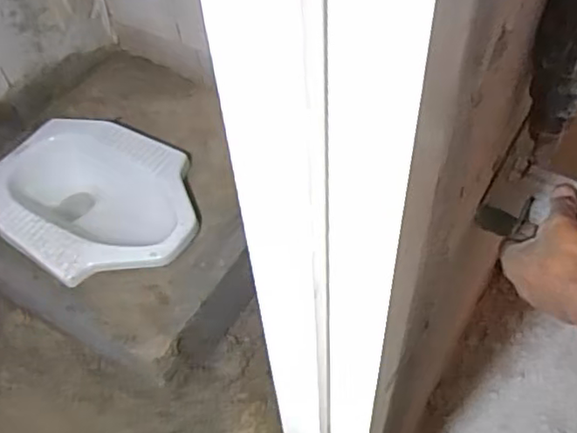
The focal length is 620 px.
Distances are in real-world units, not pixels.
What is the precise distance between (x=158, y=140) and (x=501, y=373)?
0.91 metres

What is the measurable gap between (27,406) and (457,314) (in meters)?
0.93

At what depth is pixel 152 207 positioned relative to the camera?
1.36 metres

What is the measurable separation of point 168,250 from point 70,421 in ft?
1.40

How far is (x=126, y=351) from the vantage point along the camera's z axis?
1203 millimetres

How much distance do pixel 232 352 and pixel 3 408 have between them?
500 mm

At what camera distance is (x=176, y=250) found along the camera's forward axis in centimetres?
127.2

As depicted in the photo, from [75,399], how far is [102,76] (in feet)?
2.72

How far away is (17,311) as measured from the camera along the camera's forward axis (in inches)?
57.64

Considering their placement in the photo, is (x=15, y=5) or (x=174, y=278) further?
(x=15, y=5)

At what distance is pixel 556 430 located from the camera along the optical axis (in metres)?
1.12

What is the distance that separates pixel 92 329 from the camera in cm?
120.8

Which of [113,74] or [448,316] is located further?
[113,74]

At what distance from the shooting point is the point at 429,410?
1.14 m

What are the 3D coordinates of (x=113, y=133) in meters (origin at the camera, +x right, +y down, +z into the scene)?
(-0.418, -0.199, 1.482)

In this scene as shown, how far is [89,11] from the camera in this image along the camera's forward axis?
5.235 feet

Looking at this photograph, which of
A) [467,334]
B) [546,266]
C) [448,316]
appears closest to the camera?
[546,266]

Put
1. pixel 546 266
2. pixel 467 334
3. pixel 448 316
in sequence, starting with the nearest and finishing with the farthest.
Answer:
pixel 546 266, pixel 448 316, pixel 467 334

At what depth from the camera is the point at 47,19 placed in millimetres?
1506

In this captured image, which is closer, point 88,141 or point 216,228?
point 216,228

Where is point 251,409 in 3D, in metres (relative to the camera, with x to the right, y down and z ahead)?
(-0.078, 0.412, 1.314)

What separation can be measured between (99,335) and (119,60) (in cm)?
81.3

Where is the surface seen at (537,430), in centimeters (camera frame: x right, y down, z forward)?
(45.3, 39.1, 112.0)
